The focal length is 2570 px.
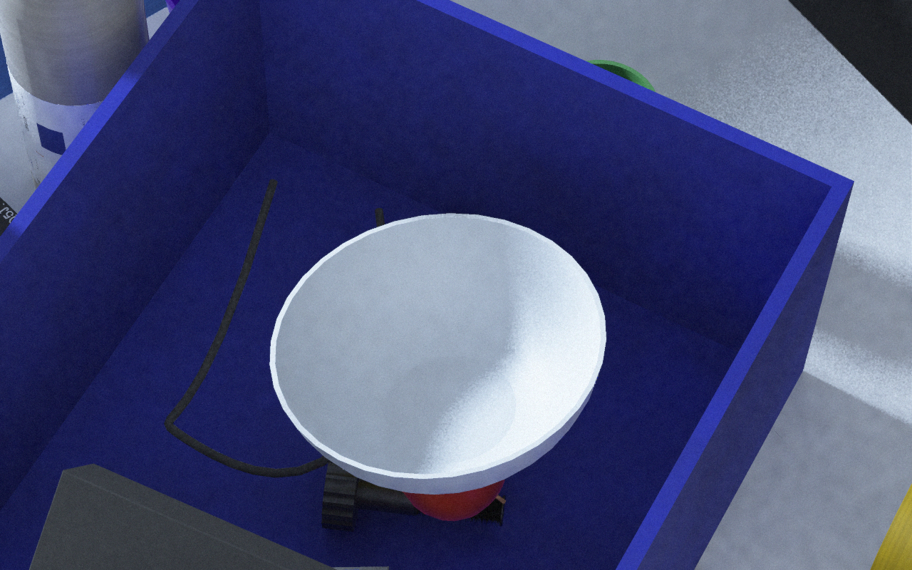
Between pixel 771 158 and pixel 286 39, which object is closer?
pixel 771 158

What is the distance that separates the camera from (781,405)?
1.62m

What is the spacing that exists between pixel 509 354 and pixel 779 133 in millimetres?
353

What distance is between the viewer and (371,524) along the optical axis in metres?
1.58

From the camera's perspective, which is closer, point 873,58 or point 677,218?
point 677,218

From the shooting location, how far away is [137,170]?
154.6cm

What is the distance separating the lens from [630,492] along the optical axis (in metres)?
1.60

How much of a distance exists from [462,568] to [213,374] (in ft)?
0.68

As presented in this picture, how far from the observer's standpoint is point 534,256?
4.800 ft

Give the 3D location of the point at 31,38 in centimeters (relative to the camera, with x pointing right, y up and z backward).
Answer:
(-24.8, 14.4, -150.3)

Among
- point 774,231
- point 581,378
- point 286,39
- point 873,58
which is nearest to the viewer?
point 581,378

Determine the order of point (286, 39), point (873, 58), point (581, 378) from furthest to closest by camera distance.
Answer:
1. point (873, 58)
2. point (286, 39)
3. point (581, 378)

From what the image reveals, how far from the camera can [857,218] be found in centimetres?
170.7

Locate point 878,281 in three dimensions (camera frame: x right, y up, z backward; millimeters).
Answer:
(276, 2, -1682)

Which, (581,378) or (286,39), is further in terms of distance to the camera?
(286,39)

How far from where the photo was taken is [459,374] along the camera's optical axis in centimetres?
147.7

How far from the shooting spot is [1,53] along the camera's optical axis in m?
2.16

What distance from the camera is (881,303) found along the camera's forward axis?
5.491ft

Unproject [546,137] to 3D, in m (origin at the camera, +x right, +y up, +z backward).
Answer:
(0.055, 0.089, -1.565)

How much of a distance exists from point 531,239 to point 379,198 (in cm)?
26.6

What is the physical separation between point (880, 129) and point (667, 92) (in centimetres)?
14.6

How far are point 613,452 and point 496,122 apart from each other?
8.65 inches

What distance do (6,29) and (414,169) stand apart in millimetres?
295
